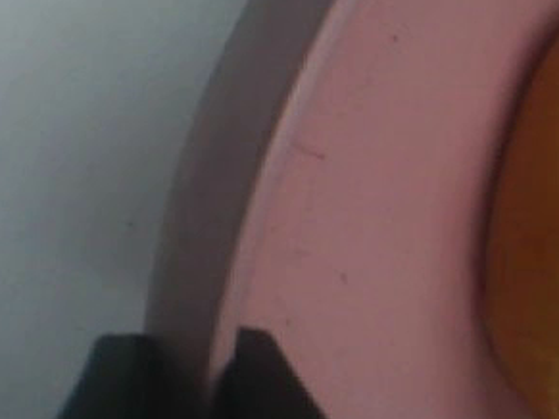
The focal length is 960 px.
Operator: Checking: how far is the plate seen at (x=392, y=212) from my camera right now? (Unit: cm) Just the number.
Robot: 15.7
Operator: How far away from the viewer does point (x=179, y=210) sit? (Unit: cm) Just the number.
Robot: 11.0
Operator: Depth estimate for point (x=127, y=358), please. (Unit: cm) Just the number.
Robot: 10.7
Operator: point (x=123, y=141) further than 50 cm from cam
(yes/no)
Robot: no
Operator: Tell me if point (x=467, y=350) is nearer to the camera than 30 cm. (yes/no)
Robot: yes
